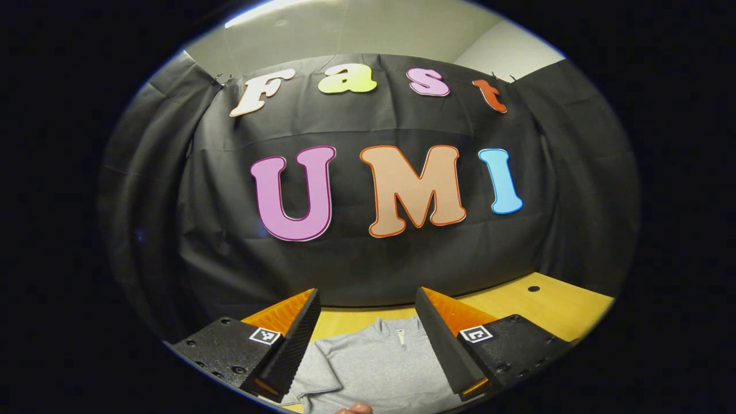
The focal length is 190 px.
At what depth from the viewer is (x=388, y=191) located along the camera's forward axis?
1.792ft

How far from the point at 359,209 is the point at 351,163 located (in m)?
0.17

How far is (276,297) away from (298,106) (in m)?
0.85

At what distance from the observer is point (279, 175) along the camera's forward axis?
0.56 m

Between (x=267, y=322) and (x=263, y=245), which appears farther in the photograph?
(x=263, y=245)

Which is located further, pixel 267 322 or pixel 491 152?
pixel 491 152

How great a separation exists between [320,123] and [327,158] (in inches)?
6.96

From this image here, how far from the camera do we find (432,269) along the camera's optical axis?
0.55 metres

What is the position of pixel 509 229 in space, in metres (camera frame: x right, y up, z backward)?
(0.520, -0.083, -0.525)

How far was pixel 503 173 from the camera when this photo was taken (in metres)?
0.54

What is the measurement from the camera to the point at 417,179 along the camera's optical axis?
0.55 meters

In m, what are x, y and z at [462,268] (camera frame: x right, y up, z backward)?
(0.328, -0.233, -0.550)

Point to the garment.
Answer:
(374,368)

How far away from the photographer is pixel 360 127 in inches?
22.48

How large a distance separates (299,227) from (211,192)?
1.373 ft

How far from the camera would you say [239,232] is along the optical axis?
541 mm

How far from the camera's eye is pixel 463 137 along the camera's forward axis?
0.57 metres
